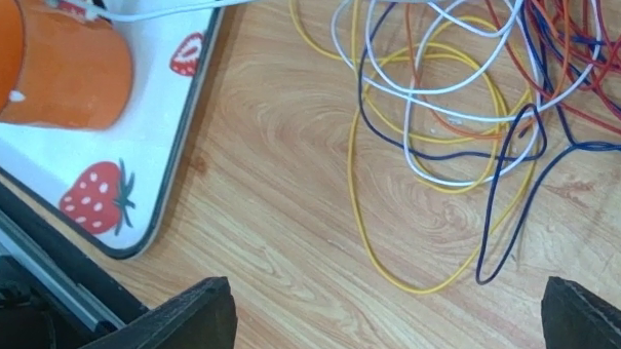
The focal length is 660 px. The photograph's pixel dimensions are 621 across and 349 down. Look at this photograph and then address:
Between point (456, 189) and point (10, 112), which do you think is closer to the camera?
point (456, 189)

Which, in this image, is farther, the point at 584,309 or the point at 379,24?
the point at 379,24

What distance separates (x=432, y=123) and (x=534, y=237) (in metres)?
0.085

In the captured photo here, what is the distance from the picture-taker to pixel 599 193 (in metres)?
0.296

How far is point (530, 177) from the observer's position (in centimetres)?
31.9

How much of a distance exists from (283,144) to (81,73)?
0.542ft

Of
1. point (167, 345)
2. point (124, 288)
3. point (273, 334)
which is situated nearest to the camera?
point (167, 345)

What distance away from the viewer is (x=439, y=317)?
344mm

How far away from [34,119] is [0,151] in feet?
0.554

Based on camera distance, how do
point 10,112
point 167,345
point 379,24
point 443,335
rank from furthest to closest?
point 10,112 > point 379,24 > point 443,335 > point 167,345

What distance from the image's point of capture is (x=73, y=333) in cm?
54.8

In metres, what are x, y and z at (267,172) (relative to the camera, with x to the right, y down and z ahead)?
(-0.026, 0.000, 0.434)

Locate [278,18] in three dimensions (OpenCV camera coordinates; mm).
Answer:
(-18, -99, 438)

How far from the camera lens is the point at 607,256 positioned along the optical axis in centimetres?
29.1

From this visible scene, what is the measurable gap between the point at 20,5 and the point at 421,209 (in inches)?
11.89

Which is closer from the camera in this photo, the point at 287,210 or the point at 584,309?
the point at 584,309

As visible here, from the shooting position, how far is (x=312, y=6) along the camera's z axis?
421 millimetres

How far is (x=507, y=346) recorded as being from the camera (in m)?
0.318

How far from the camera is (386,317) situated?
365 millimetres

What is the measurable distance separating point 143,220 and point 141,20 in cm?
15.2

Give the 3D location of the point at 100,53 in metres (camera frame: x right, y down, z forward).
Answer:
(-0.148, -0.086, 0.502)

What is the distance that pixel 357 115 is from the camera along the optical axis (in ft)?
1.280

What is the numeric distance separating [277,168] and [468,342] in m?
0.167
